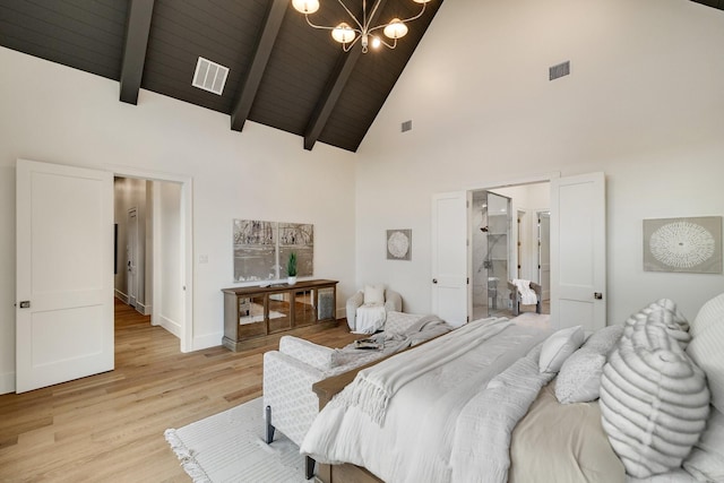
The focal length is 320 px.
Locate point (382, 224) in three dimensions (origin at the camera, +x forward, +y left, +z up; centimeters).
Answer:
(601, -40, 32)

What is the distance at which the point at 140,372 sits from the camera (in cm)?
355

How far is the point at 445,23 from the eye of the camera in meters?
5.06

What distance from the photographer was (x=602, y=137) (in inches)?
145

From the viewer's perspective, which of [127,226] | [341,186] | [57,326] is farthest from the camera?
[127,226]

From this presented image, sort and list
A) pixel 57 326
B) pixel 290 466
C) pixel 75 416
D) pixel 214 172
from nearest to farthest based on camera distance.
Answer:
pixel 290 466, pixel 75 416, pixel 57 326, pixel 214 172

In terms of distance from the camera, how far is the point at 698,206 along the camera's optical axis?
3141 mm

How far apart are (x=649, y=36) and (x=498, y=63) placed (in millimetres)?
1641

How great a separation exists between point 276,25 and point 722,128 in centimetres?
480

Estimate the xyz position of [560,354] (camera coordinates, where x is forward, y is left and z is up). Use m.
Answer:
(1.75, -1.10, -0.63)

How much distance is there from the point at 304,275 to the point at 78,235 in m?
3.06

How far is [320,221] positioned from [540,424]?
4.92 m

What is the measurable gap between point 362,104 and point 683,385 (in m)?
5.63

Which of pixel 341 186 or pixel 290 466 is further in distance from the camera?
pixel 341 186

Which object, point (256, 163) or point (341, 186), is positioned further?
point (341, 186)

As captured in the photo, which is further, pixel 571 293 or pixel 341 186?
pixel 341 186

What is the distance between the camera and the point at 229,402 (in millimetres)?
2910

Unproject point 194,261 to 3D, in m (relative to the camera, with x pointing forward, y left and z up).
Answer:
(4.32, 2.30, -0.28)

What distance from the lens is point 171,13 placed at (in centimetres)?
346

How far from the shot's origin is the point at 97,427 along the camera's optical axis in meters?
2.52

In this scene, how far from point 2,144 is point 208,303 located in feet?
8.68

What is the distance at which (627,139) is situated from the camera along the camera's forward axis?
3521mm

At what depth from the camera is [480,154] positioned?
15.5 ft
